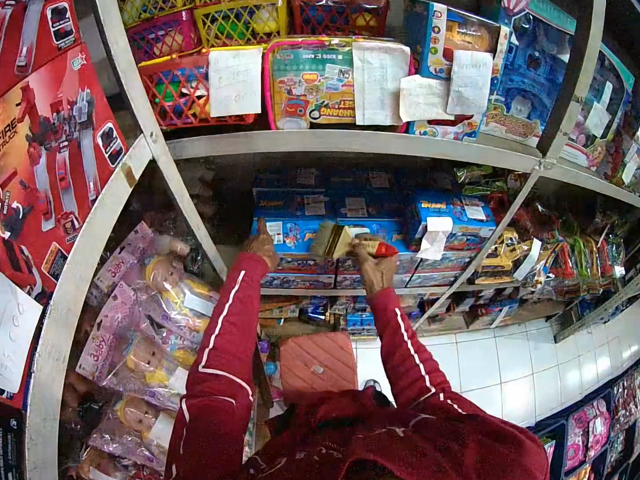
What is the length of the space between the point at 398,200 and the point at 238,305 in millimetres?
509

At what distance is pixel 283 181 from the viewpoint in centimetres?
75.6

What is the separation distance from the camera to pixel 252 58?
0.27m

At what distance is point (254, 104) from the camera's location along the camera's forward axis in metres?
0.30

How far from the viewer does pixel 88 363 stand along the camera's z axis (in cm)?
34.5

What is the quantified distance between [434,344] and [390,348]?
3.709 ft

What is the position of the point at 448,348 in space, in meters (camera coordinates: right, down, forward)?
(0.751, 0.617, 1.349)

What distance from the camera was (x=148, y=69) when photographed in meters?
0.28

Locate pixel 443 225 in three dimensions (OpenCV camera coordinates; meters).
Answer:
(0.266, -0.031, 0.541)

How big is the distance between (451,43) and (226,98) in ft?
1.03

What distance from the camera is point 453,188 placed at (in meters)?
0.79

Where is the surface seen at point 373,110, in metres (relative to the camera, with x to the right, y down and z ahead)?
(0.078, -0.184, 0.350)

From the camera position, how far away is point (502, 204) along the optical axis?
2.631 feet

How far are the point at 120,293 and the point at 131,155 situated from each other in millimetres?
383

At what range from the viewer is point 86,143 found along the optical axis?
6.79 inches

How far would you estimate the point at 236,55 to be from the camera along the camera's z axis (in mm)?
273

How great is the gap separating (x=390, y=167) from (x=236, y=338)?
0.68 meters

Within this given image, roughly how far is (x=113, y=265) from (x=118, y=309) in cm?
12.0
